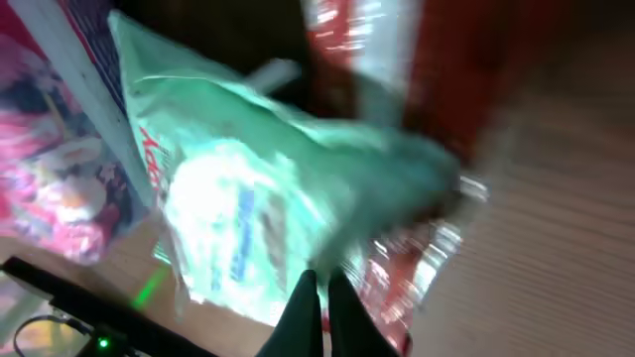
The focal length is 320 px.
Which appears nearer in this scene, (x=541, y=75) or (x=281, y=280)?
(x=541, y=75)

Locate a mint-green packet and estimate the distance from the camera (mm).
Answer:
(258, 188), 82 mm

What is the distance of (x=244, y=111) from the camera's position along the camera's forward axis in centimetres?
7.7

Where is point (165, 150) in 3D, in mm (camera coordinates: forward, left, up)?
(84, 39, 7)

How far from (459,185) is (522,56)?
0.04 metres

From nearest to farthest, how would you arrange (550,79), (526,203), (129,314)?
(550,79), (526,203), (129,314)

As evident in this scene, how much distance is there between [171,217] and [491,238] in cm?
10.2

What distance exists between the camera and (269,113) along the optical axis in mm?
78

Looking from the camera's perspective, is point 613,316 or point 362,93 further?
point 613,316

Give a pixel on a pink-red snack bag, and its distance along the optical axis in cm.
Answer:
(50, 178), 7.6 cm

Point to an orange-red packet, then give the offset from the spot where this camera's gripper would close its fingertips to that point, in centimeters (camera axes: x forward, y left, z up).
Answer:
[397, 69], offset (-1.8, -2.0, 6.1)

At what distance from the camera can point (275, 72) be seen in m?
0.09

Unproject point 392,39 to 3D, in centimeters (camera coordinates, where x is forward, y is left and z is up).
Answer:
(7.3, -1.8, 3.1)

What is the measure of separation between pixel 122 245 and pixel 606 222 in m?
0.27

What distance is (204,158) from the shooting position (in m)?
0.08

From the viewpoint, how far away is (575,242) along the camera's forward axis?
3.63 inches

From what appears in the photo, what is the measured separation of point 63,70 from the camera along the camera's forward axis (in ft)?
0.24

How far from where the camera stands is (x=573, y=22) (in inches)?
2.39

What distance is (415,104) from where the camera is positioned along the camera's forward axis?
82 mm

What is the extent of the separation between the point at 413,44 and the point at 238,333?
0.28m
